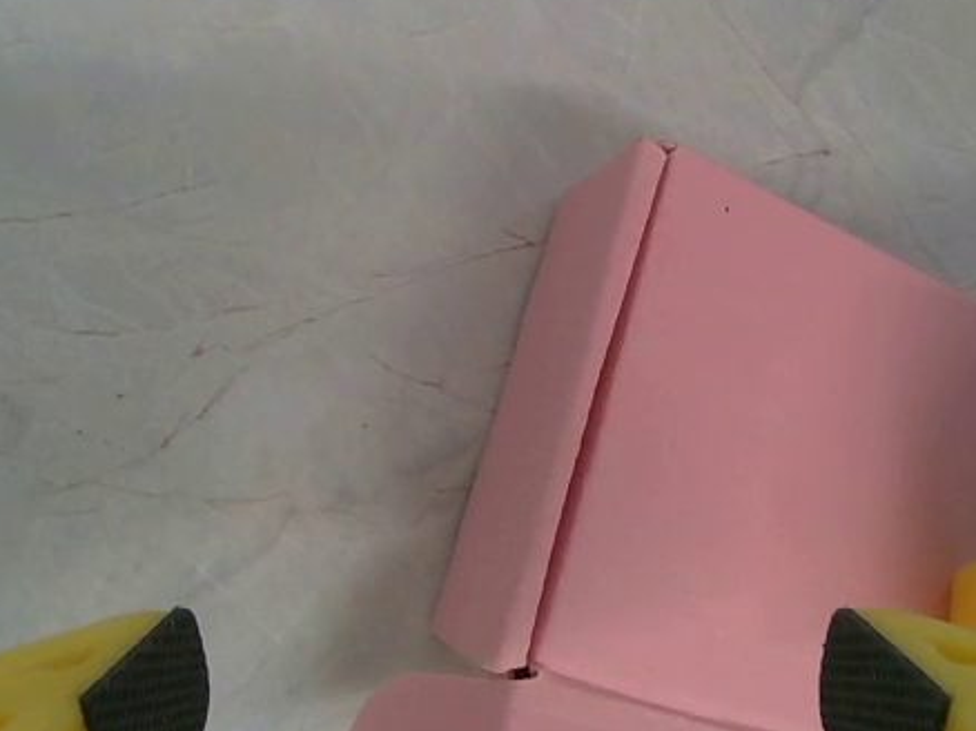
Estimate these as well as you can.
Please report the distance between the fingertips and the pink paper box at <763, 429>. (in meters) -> 0.091 meters
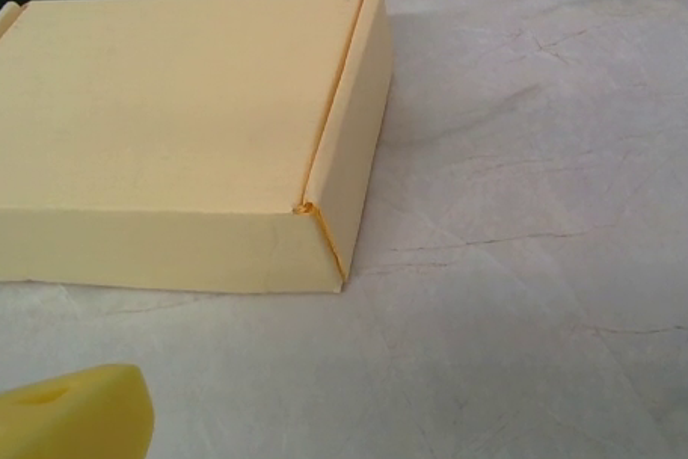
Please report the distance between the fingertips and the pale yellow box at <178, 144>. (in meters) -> 0.123 meters
